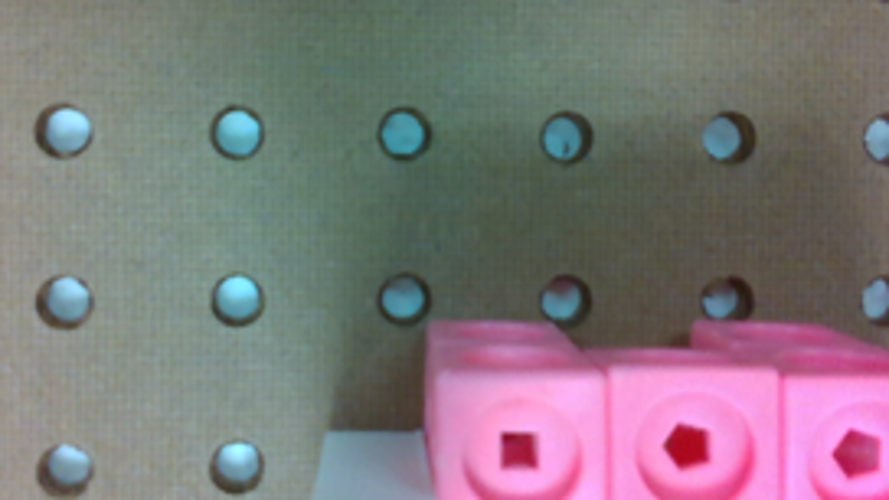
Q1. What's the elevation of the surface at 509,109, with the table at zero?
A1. 0.0 centimetres

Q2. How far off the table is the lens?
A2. 15.2 centimetres

